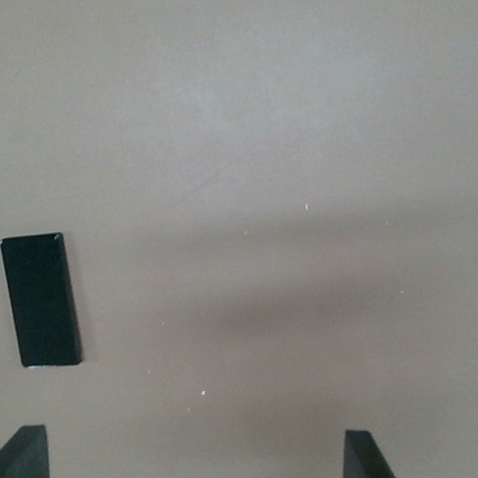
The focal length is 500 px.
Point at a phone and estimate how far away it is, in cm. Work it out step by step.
Pixel: (37, 268)
Edges: (30, 235), (52, 366)
Apparent size = sqrt((52 - 30)**2 + (366 - 235)**2) = 133 px
Actual size ~ 15.8 cm
Distance = focal length * actual size / apparent size = 500 * 15.8 / 133 = 59.4 cm
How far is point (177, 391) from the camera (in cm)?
60.3
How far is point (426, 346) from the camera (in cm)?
57.6
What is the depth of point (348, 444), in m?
0.141
